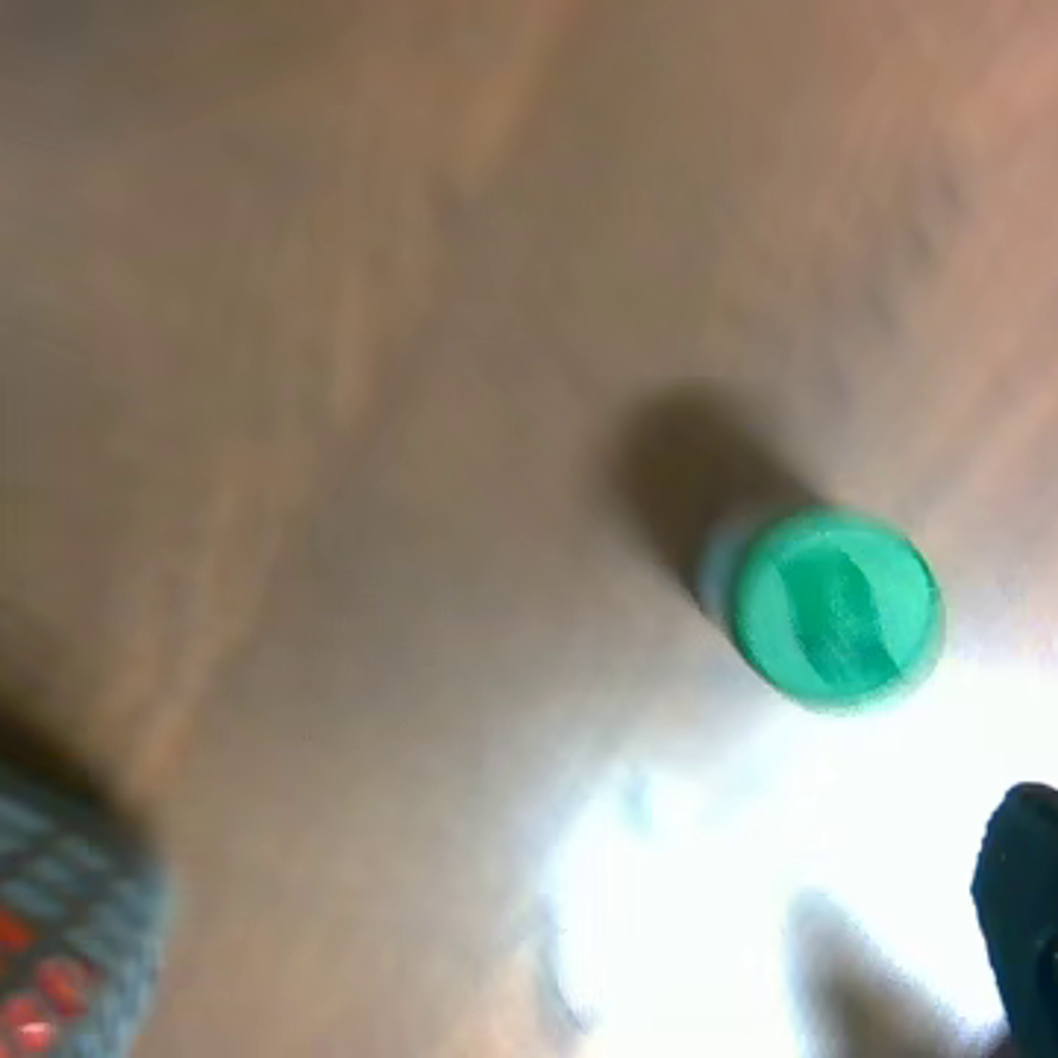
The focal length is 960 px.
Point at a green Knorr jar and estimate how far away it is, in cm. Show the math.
Position in the image: (821, 592)
Edge pixels: (819, 509), (819, 709)
Apparent span = 709 - 509 = 200 px
True span ≈ 6.6 cm
Distance from the camera = focal length × true span / apparent span = 960 × 6.6 / 200 = 31.7 cm
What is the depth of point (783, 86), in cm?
38.2
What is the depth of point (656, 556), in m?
0.40
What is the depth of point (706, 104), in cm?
38.6
